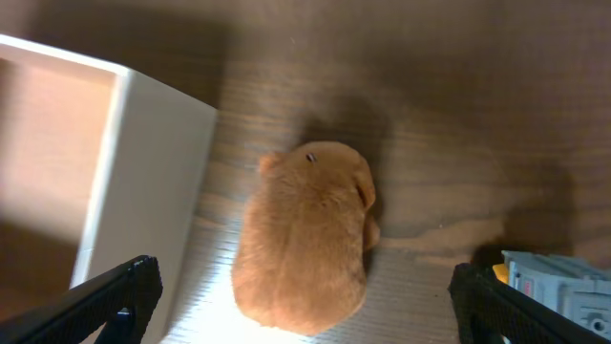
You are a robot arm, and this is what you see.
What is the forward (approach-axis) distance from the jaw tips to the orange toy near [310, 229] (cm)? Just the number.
5.8

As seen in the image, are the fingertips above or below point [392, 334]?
Above

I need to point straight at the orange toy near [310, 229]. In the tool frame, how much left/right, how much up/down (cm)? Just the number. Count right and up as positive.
0.4, -2.1

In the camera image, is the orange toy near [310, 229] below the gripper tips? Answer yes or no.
No

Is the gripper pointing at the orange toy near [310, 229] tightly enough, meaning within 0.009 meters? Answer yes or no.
No

